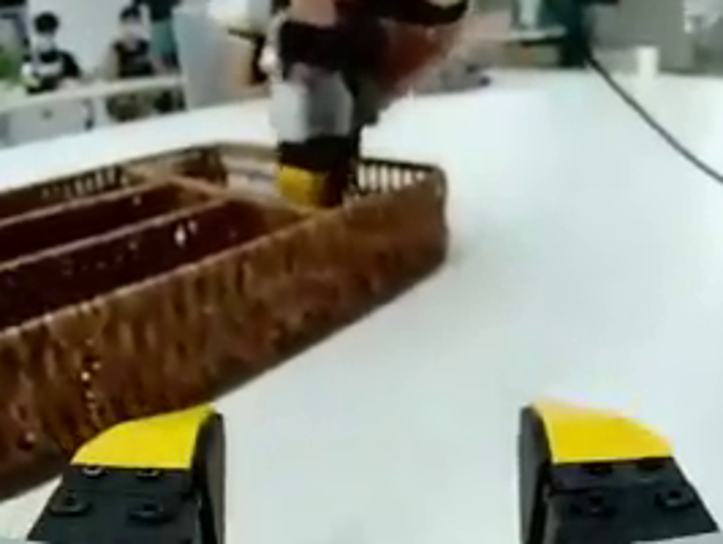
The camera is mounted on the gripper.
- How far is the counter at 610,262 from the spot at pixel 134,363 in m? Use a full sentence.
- The counter at 610,262 and the spot at pixel 134,363 are 0.251 metres apart.
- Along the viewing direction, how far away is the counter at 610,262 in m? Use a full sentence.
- The counter at 610,262 sits 0.307 metres from the camera.
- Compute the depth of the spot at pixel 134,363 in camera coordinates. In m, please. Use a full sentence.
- Measured from the camera, the spot at pixel 134,363 is 0.195 metres away.
